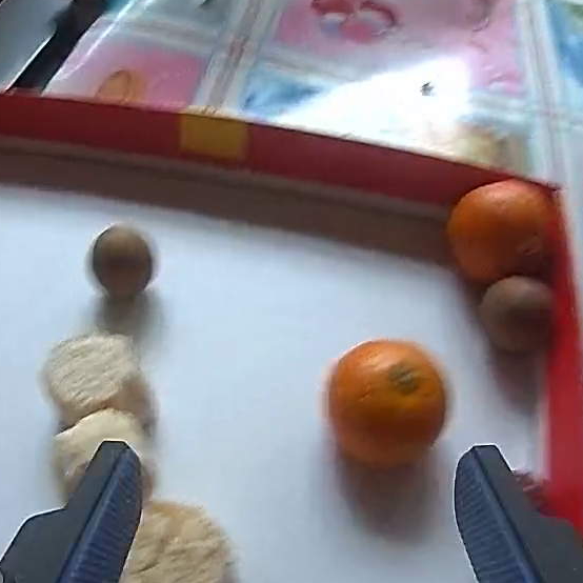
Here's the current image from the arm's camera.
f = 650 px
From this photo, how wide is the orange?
approx. 31 mm
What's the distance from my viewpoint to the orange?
approx. 156 mm
